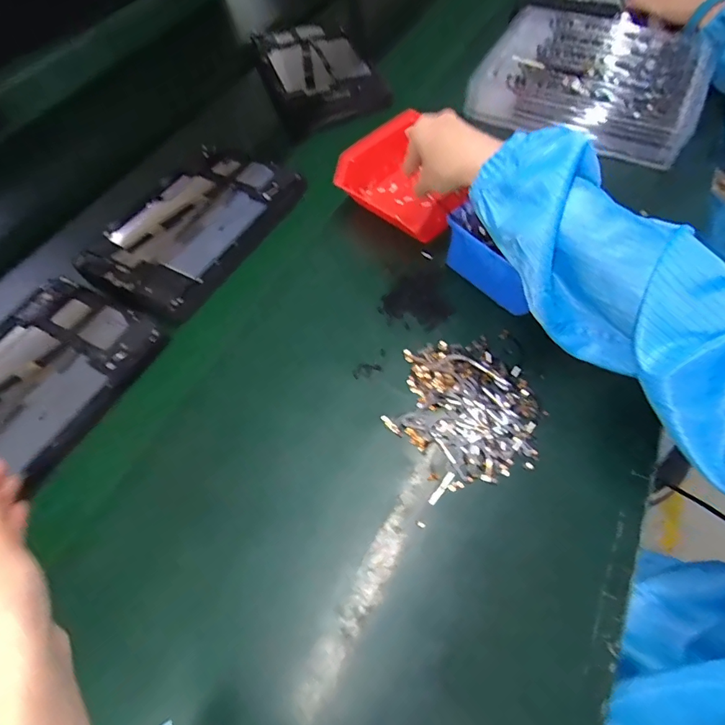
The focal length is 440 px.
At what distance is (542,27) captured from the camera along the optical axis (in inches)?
26.14

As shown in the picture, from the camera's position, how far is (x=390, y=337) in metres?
0.45

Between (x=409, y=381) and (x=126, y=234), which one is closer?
(x=409, y=381)

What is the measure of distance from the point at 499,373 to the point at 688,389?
0.15m

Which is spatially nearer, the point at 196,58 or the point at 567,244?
the point at 567,244

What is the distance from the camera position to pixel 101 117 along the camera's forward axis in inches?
30.44

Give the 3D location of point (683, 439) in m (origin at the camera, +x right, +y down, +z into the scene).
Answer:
(0.221, 0.053, 0.305)

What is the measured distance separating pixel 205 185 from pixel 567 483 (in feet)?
1.68

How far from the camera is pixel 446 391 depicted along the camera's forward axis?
15.78 inches

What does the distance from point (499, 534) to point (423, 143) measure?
0.33 meters

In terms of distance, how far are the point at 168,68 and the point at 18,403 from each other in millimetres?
654

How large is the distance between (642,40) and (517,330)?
521 mm

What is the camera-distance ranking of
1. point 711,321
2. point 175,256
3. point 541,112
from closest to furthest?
point 711,321 < point 175,256 < point 541,112

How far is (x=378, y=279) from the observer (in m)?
0.47

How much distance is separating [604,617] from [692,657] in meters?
0.08

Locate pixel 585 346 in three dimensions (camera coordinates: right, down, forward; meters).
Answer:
(0.189, -0.013, 0.376)

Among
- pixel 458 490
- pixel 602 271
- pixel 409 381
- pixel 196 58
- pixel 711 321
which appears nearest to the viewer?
pixel 711 321

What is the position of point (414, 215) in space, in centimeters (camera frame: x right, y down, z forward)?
(6.1, -17.1, 51.8)

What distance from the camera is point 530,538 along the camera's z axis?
1.115 feet

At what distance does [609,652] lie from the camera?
299 mm

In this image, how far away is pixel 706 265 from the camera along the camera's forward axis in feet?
0.94

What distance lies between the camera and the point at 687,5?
67.7 cm

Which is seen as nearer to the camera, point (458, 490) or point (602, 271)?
point (602, 271)
